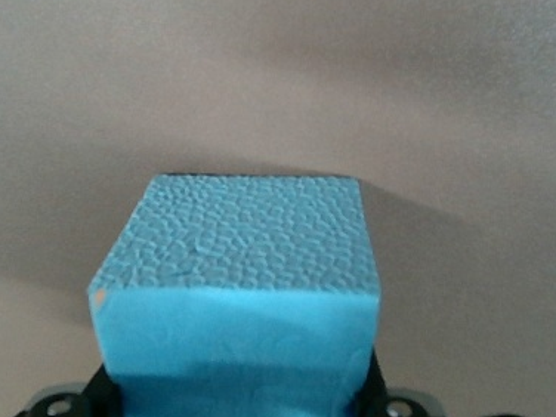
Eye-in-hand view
1. How far is the spot at (148,6) from where the picture was taken? Answer in a sentence.
The estimated depth of the spot at (148,6) from the camera is 151 mm.
2. If you measured straight from the spot at (340,363) to the spot at (243,164) with a ruler, what would you get? Answer in a sentence.
The 3D distance between the spot at (340,363) and the spot at (243,164) comes to 69 mm.
3. What's the range from the camera to the spot at (243,164)? Answer in a sentence.
Seen from the camera, the spot at (243,164) lies at a depth of 168 mm.
4. Of the spot at (340,363) and the spot at (549,74), which is a longer way from the camera? Answer in a sentence.
Out of the spot at (340,363) and the spot at (549,74), the one further from the camera is the spot at (549,74).
5. Find the distance between the spot at (192,331) and the spot at (148,6). Answer in a sentence.
As the crow flies, the spot at (192,331) to the spot at (148,6) is 87 mm.
6. Relative to the camera, is the spot at (58,114) farther off than the spot at (192,331)?
yes
7. depth from camera for the spot at (39,404)
Answer in a sentence.
Looking through the camera, the spot at (39,404) is about 119 mm away.
